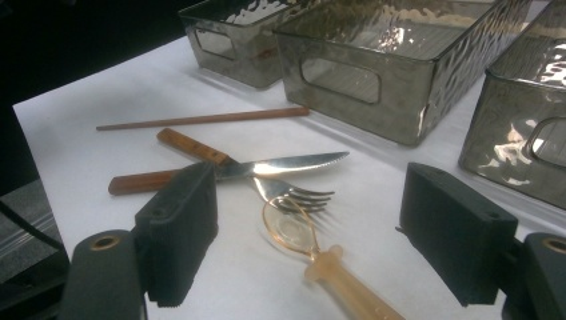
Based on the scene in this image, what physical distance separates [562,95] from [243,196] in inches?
7.88

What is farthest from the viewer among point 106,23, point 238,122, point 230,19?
point 106,23

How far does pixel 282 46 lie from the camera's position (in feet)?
0.893

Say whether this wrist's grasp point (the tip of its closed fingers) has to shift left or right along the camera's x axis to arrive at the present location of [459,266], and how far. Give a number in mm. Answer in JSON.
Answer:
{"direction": "right", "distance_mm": 36}

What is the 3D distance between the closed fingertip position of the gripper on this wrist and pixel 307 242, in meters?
0.092

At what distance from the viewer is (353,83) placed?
12.48 inches

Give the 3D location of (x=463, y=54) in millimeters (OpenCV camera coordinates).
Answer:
(139, -81, 220)

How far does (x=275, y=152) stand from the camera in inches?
10.31

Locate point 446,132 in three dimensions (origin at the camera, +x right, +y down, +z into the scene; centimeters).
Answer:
(13.9, -2.3, 24.6)

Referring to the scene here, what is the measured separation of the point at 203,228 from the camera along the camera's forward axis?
8.8 cm

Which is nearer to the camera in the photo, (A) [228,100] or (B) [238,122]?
(B) [238,122]

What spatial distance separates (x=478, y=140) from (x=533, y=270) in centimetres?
16.0

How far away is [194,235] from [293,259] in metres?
0.117

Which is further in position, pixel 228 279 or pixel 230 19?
pixel 230 19

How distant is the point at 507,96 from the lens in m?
0.163

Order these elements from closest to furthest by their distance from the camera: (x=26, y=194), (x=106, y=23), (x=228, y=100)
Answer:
1. (x=228, y=100)
2. (x=106, y=23)
3. (x=26, y=194)

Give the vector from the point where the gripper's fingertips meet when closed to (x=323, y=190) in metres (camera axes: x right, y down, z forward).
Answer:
(0.023, 0.016, 0.109)

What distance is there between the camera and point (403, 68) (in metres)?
0.197

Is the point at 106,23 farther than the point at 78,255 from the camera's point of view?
Yes

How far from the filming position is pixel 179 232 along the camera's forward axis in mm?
70

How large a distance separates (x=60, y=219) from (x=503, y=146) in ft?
1.103

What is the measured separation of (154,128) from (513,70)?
1.101 ft

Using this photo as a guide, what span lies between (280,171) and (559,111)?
0.173 meters

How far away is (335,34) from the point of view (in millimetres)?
340

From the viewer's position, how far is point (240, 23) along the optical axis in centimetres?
45.4

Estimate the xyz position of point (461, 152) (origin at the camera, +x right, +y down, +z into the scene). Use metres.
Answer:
(0.131, -0.005, 0.211)

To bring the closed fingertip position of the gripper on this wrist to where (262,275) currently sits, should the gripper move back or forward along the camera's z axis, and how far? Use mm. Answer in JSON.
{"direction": "forward", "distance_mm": 67}
